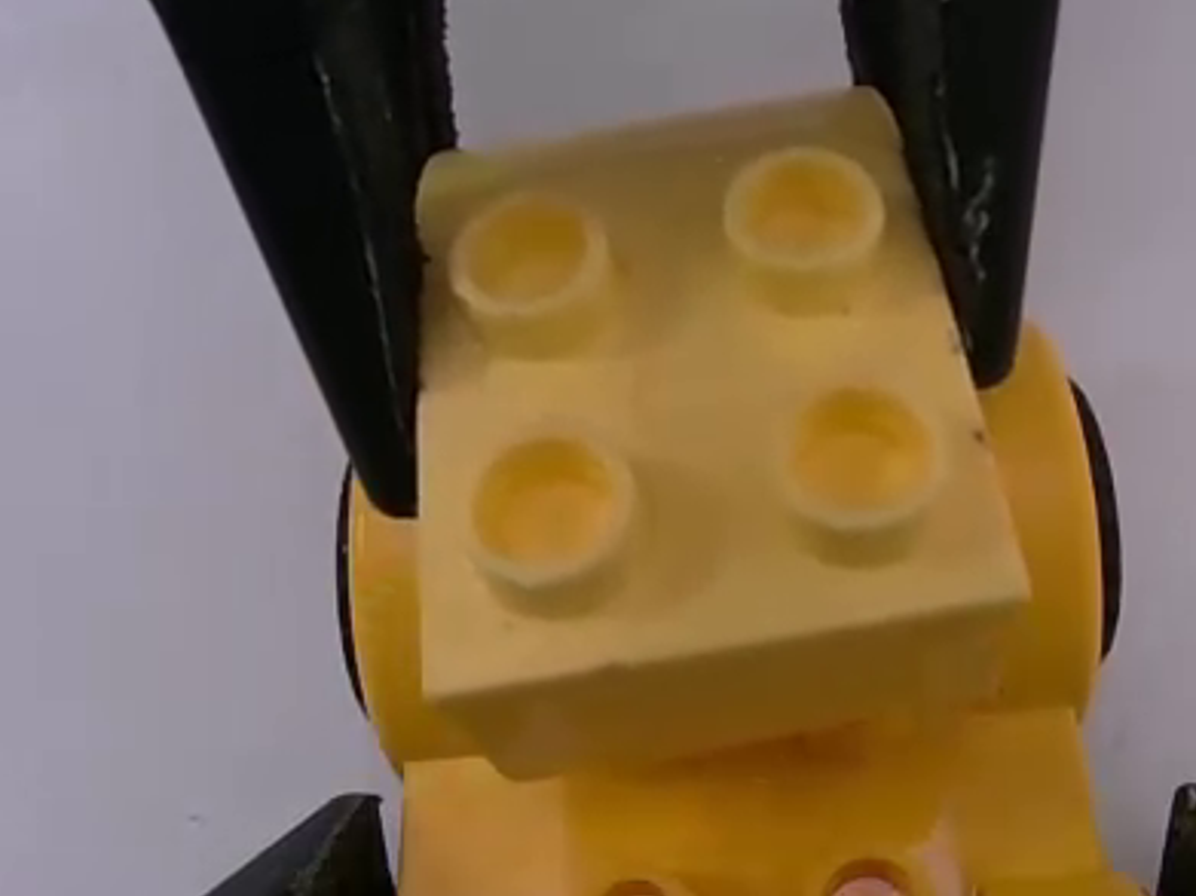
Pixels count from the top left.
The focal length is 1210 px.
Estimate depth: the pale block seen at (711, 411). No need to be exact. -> Estimated at 7 cm.
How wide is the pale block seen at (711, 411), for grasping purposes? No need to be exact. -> Probably around 3 cm.
